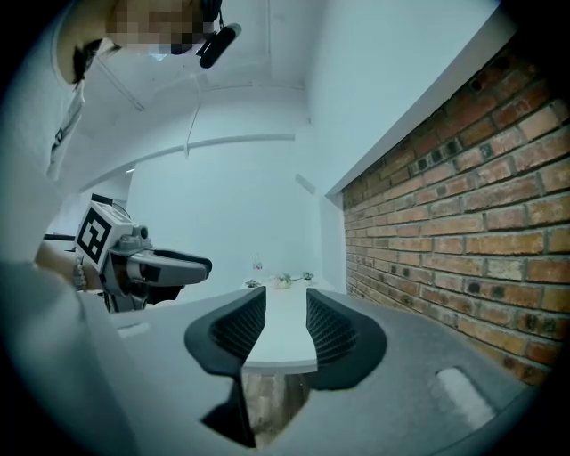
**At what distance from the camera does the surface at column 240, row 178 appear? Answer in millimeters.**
1236 mm

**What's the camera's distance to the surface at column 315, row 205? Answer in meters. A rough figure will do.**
1.16 m

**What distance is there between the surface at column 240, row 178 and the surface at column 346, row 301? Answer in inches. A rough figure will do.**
53 in

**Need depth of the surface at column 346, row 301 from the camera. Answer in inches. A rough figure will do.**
3 in

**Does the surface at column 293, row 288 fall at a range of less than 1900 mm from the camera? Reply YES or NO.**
YES

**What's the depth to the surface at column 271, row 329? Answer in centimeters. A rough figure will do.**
40 cm

